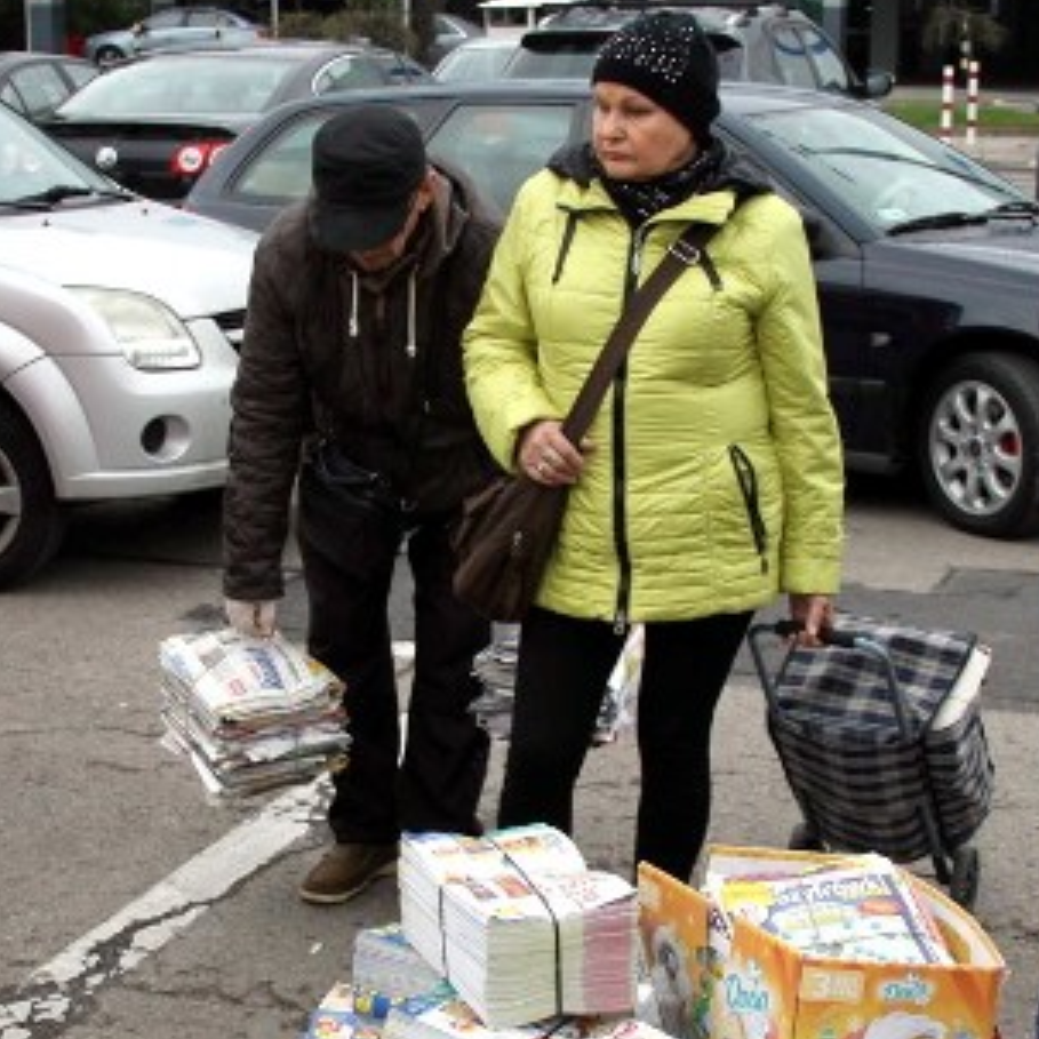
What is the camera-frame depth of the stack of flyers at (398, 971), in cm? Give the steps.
Opposite edges: (348, 979), (442, 979)
Real span across the view ≈ 14.7 cm
Span in the image = 442 - 348 = 94 px
Focal length ≈ 2320 px
Distance = focal length * real span / span in the image = 2320 * 14.7 / 94 = 362.8 cm
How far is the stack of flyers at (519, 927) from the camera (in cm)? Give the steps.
Opposite edges: (400, 927), (638, 927)
Real span across the view ≈ 34.0 cm
Span in the image = 638 - 400 = 238 px
Distance = focal length * real span / span in the image = 2320 * 34.0 / 238 = 331.4 cm
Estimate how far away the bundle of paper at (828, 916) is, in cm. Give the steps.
Opposite edges: (707, 884), (951, 959)
Real span across the view ≈ 36.8 cm
Span in the image = sqrt((951 - 707)^2 + (959 - 884)^2) = 255 px
Distance = focal length * real span / span in the image = 2320 * 36.8 / 255 = 334.8 cm
